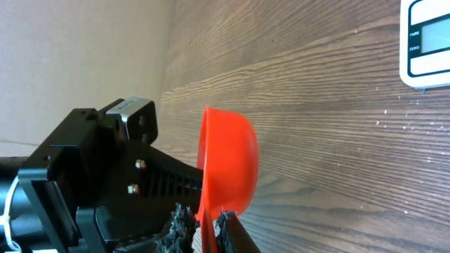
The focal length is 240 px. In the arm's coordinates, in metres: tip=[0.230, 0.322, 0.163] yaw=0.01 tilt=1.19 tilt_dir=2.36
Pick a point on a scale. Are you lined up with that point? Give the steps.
Scale: at (424, 13)
Where the gripper would land if it went straight down: (414, 216)
Error right in the picture ≈ 0.040 m
Error up in the picture ≈ 0.140 m
Picture right, in the arm's axes = (cos(yaw), sin(yaw)) = (cos(0.01), sin(0.01)) = (1.000, 0.010)
Picture up, in the arm's axes = (-sin(yaw), cos(yaw)) = (-0.010, 1.000)
Move = error right × picture right + error up × picture up = 0.040 × (1.000, 0.010) + 0.140 × (-0.010, 1.000) = (0.039, 0.140) m
Goal = tip + move = (0.230, 0.322) + (0.039, 0.140) = (0.269, 0.462) m
Length of the move = √(0.039² + 0.140²) = 0.145 m
Lined up (within 0.02 m)? 0.145 ≥ 0.02, so no
